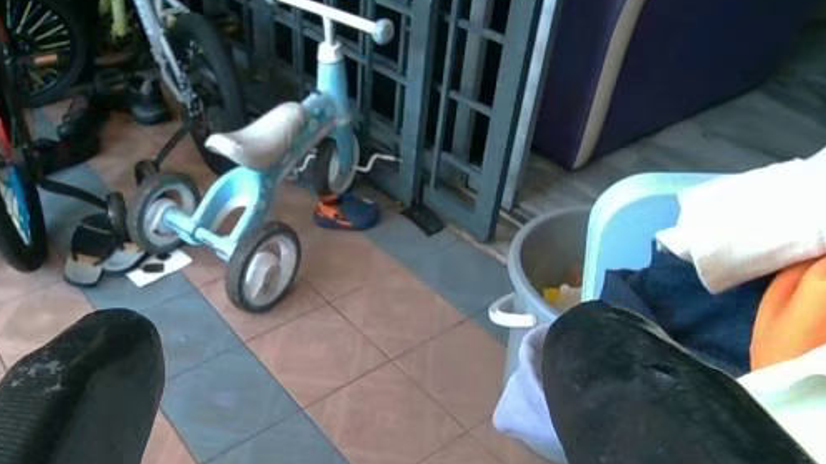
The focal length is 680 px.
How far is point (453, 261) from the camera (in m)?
1.413
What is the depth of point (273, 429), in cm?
112.5
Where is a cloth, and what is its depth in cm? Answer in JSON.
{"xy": [755, 223], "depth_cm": 27.2}
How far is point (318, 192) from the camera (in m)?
1.540
